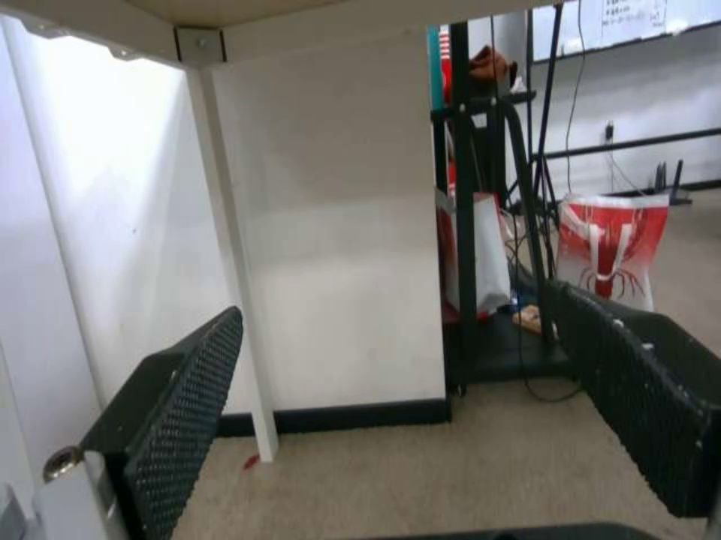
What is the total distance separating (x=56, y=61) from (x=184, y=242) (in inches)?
15.83

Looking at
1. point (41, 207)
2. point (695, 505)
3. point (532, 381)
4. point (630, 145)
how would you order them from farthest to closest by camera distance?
point (630, 145)
point (532, 381)
point (41, 207)
point (695, 505)

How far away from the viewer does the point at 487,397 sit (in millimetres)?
965

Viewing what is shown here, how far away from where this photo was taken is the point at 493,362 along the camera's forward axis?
3.112 ft

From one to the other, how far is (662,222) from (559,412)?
0.63 meters

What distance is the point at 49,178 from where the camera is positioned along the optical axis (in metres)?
0.85

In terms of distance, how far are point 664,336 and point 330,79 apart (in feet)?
2.46

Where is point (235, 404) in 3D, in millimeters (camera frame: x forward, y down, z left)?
(951, 247, 331)

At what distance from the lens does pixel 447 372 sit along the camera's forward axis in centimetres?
93.3

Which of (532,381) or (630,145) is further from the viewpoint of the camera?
(630,145)

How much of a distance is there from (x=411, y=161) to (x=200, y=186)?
18.66 inches

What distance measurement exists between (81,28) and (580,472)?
0.97 m

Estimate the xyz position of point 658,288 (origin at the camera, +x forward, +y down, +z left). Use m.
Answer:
(1.419, 0.030, -1.148)

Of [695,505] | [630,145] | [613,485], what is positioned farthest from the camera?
[630,145]

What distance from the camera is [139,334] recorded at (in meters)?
0.93

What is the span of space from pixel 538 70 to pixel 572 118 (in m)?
0.41

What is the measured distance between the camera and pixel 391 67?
29.10 inches

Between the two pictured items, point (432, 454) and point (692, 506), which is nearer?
point (692, 506)

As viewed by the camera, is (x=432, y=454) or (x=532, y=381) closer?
(x=432, y=454)

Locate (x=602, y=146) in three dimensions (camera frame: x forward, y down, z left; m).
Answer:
(2.445, -0.663, -1.607)

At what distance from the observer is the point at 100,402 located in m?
0.98

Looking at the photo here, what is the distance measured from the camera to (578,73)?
2537 mm

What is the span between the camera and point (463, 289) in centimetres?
95.6
